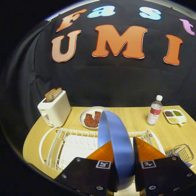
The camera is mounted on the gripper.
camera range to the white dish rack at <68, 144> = 35 cm
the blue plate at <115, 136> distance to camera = 10 cm
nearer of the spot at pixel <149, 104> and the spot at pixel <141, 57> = the spot at pixel <141, 57>
